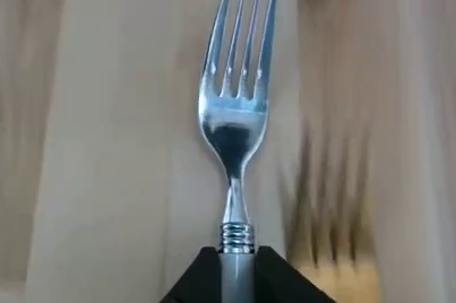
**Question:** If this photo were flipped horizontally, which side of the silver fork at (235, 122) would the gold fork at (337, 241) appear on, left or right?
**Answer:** left

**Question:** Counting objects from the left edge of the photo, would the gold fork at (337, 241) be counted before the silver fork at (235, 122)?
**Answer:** no

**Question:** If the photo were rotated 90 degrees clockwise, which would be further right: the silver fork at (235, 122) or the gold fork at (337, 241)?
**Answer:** the silver fork

